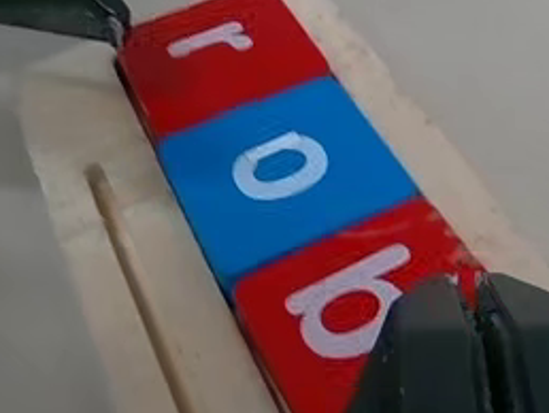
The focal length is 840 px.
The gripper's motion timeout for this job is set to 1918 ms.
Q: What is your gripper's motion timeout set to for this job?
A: 1918 ms
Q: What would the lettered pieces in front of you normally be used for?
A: Learning letters and spelling words
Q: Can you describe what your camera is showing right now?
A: Red and blue tiles with white lowercase letters sit in a row on a pale wooden holder, with dark gripper parts at the edges of the view.
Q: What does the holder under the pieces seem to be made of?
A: It seems to be made of light-coloured wood.
Q: Need to know the nearer one: the surface at (420,333) or the blue tile at (284,169).
A: surface at (420,333)
